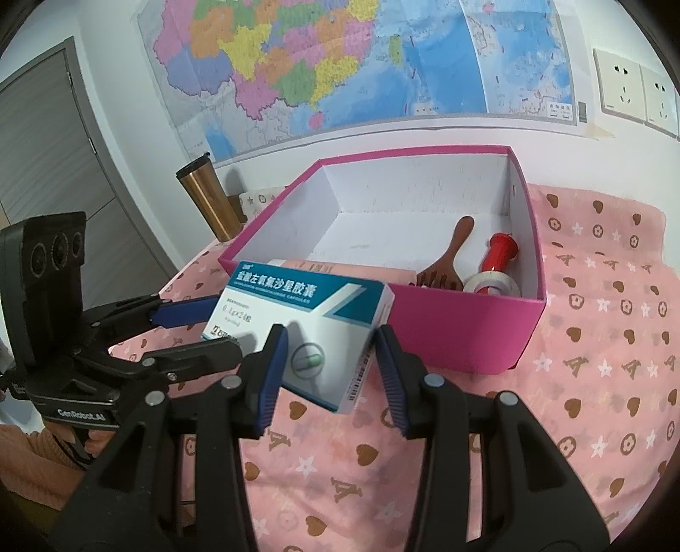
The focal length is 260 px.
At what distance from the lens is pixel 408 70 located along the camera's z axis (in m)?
0.265

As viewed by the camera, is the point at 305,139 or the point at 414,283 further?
the point at 305,139

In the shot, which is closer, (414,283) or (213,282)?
(414,283)

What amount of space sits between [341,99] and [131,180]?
4.253 feet

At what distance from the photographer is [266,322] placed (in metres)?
0.142

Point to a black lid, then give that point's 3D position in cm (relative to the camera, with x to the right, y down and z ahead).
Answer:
(193, 166), at (-27.5, -20.1, 44.9)

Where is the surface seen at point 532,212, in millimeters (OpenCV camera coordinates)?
(157, -42, 154)

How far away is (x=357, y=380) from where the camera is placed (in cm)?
11.1

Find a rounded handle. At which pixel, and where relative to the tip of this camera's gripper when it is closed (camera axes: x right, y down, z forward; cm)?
(446, 255), offset (13.2, -4.9, 14.8)

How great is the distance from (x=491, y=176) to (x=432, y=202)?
0.326ft

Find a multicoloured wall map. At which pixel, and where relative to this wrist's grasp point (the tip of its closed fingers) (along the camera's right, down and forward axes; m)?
[340, 64], offset (0.014, -0.335, 0.172)

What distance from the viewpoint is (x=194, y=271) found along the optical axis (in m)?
0.484

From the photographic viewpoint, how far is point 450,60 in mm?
225

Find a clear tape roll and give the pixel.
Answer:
(495,276)

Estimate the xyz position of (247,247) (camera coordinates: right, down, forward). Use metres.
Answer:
(-0.096, -0.022, 0.295)

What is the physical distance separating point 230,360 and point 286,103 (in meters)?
0.435

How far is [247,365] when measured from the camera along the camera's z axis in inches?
3.35

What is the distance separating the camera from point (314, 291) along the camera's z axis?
136 mm

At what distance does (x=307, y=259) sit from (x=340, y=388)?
0.964 ft

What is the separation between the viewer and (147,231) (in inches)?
46.98

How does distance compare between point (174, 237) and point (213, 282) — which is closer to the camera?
point (213, 282)
